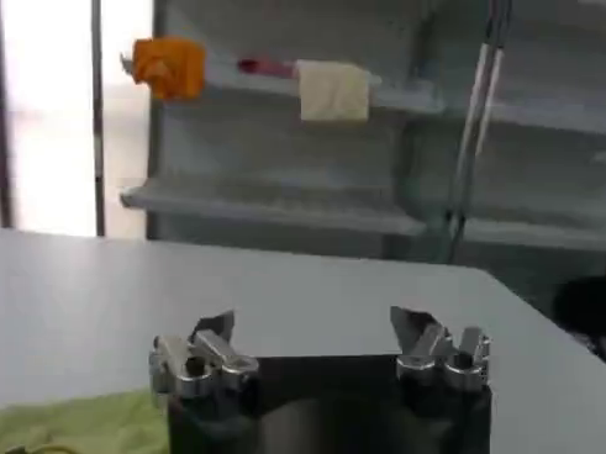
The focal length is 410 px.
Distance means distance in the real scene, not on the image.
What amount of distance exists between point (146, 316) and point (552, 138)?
157.7 cm

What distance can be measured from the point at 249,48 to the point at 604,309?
158.5 cm

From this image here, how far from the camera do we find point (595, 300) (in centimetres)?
152.0

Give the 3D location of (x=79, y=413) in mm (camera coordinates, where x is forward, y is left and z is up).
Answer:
(294, 163, -136)

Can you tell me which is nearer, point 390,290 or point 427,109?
point 390,290

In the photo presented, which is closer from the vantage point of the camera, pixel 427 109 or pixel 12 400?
pixel 12 400

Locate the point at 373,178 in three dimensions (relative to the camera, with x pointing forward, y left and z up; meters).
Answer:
(1.558, -0.268, 0.185)

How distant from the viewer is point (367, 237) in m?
1.584

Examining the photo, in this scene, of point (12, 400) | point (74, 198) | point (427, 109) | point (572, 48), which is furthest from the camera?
point (74, 198)

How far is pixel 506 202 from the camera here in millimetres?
1567

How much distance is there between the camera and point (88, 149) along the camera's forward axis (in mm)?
1685

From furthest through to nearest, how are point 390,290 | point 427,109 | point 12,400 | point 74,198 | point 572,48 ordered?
point 74,198, point 572,48, point 427,109, point 390,290, point 12,400

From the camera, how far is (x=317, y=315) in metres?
0.484

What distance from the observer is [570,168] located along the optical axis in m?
1.550

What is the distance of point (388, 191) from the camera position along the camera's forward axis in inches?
61.72

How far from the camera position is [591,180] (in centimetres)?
157.2

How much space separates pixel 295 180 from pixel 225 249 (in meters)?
0.918

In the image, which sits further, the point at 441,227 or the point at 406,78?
the point at 406,78

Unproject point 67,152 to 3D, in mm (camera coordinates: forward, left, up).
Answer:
(1692, 974, 308)

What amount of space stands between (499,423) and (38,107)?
190.3 cm

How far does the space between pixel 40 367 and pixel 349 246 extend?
51.91 inches

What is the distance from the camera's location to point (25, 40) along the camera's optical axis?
1.578 meters

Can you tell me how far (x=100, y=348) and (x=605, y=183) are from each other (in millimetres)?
1853
